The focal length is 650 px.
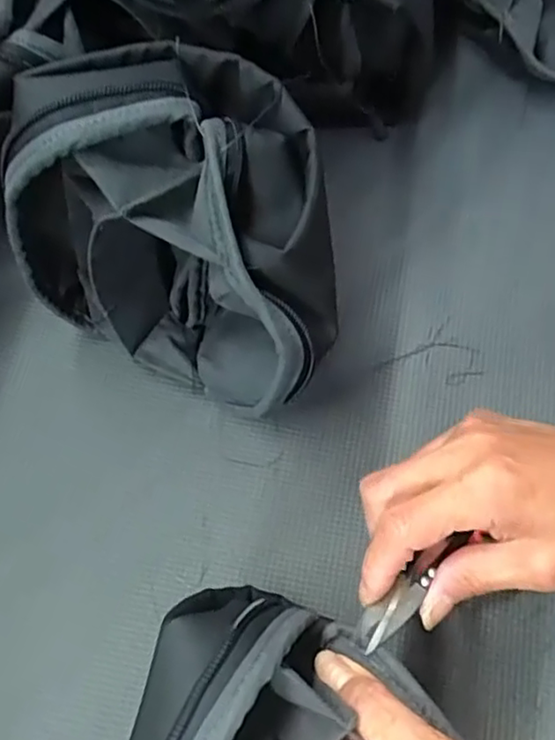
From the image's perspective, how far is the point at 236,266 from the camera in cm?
25.5

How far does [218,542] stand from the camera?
14.06 inches

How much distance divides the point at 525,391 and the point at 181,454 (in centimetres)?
21.2

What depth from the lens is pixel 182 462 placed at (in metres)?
0.37

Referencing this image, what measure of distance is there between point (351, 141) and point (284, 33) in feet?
0.34

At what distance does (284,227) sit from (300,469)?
0.15 metres

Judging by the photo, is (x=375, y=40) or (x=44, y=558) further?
(x=375, y=40)

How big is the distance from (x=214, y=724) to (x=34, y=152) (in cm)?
21.9

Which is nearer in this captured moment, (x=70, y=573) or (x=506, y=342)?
(x=70, y=573)

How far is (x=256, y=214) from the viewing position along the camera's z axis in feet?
0.90

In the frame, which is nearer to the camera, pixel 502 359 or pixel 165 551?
pixel 165 551

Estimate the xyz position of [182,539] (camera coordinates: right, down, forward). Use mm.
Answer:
(-53, 95, 358)

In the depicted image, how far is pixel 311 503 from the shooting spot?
1.211ft

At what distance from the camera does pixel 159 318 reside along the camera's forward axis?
384mm

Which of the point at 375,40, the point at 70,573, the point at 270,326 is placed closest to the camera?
the point at 270,326

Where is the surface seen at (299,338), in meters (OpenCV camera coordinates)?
(0.009, -0.013, 0.271)

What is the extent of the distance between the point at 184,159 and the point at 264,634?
19.4 cm

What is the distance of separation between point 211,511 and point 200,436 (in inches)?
1.73

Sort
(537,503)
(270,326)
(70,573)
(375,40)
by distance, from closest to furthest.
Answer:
(537,503), (270,326), (70,573), (375,40)

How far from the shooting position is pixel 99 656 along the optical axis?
334mm

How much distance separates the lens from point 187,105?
260 mm

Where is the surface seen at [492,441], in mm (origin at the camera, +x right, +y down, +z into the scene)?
(84, 28, 254)

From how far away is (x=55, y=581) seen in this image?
35.0 centimetres
